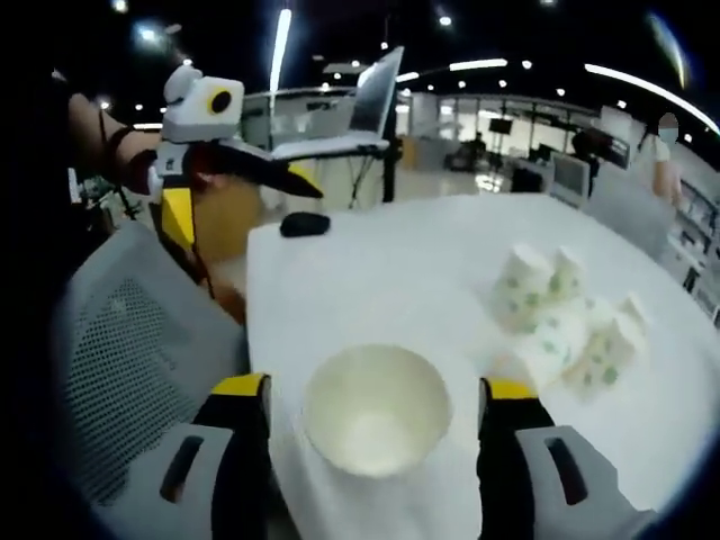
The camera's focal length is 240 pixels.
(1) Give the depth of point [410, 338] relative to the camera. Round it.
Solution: 23 cm.
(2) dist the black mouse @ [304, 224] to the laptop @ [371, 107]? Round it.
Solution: 35 cm.
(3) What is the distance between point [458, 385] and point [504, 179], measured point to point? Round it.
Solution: 492 cm.
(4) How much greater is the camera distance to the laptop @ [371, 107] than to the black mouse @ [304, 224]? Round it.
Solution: 7 cm.
